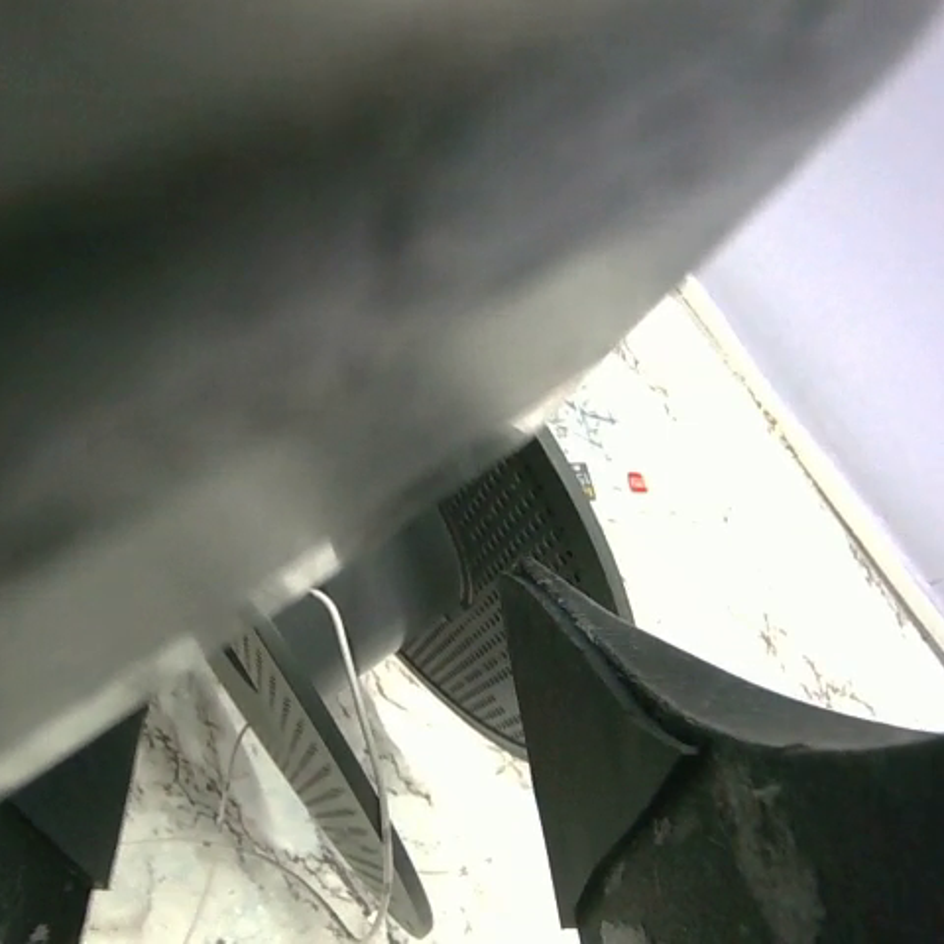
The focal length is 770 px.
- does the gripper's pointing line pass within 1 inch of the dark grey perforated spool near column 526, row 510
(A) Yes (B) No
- B
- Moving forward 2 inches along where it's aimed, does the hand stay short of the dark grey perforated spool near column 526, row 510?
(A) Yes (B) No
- B
